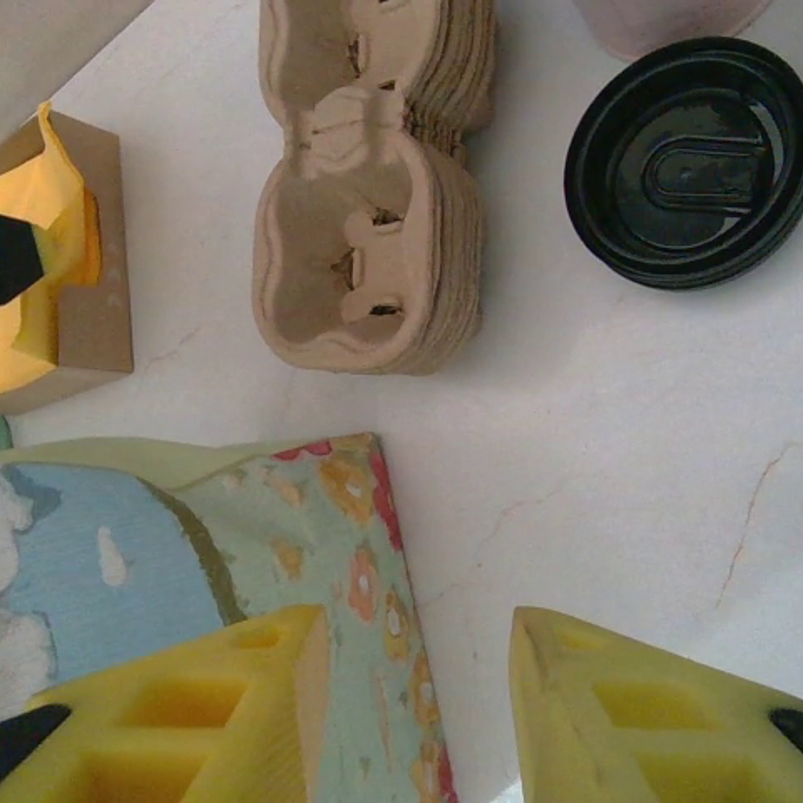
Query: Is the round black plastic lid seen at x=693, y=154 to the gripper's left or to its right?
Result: right
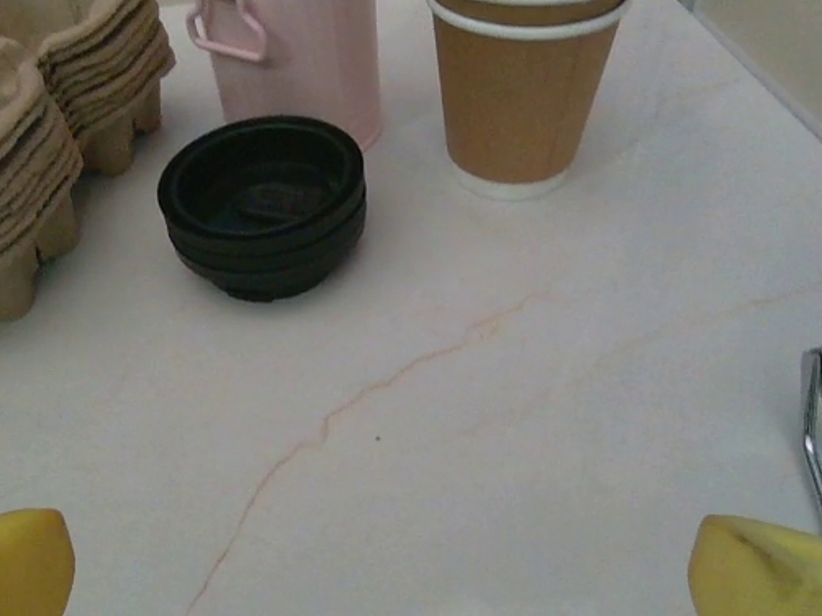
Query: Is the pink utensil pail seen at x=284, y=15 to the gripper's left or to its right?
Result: left
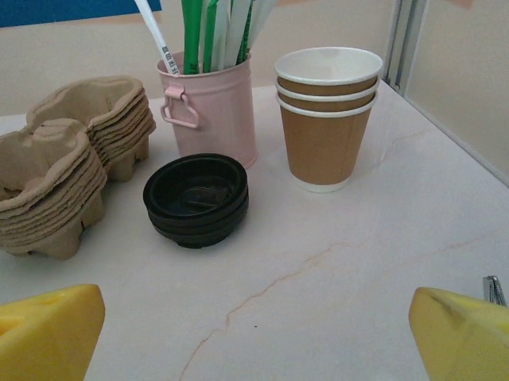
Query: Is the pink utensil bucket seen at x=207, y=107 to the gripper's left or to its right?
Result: left
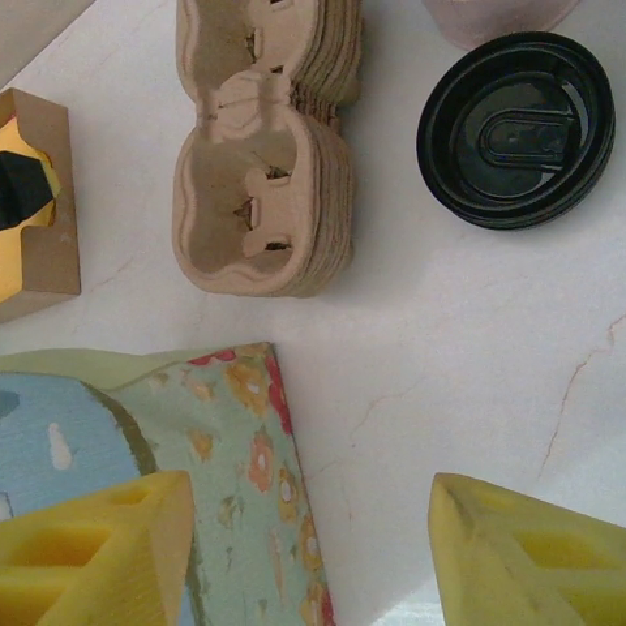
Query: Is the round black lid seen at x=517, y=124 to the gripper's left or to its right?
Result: right
